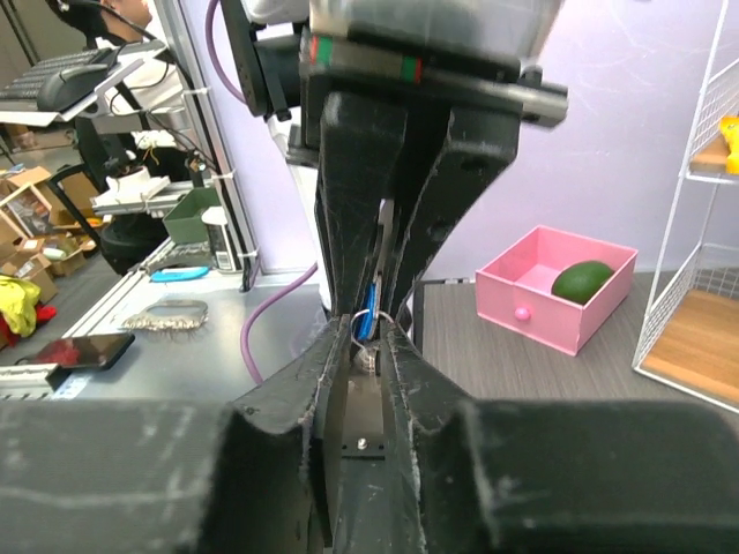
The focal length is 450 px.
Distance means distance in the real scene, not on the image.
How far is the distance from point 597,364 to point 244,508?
0.58m

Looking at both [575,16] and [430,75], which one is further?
[575,16]

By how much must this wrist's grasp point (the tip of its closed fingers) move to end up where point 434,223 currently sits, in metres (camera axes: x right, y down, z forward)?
(0.025, -0.036, 0.007)

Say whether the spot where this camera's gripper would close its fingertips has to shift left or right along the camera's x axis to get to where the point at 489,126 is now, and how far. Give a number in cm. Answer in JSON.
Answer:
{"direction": "right", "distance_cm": 3.6}

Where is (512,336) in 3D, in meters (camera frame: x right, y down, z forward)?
(0.190, 0.081, 0.609)

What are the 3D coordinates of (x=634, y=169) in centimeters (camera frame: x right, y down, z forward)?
(39.8, -16.3, 67.8)

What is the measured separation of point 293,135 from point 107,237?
1513mm

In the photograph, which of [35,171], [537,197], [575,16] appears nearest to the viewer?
[575,16]

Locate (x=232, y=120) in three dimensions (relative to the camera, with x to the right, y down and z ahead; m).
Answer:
(-0.217, -0.244, 0.703)

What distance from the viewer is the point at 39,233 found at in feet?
10.21

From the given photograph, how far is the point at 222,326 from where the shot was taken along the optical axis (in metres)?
0.72

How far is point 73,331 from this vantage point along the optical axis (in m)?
0.76

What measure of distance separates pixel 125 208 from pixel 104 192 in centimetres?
10.0

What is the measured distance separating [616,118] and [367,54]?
65.6 cm

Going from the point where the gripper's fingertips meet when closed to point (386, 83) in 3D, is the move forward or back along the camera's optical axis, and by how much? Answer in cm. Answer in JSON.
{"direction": "back", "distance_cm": 2.9}

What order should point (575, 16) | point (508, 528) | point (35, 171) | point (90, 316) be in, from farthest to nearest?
1. point (35, 171)
2. point (90, 316)
3. point (575, 16)
4. point (508, 528)

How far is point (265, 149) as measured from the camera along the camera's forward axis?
72.3cm

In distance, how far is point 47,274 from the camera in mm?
2678

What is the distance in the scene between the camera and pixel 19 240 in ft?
9.66

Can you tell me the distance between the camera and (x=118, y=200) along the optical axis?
126.2 centimetres

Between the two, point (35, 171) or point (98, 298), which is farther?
point (35, 171)

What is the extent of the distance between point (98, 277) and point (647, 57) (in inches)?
118.13

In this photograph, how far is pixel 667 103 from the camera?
625mm

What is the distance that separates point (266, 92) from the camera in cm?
39.5

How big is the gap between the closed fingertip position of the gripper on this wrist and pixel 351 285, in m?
0.03

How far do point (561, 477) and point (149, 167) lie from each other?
147.8 cm

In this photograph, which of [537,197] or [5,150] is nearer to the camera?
[537,197]
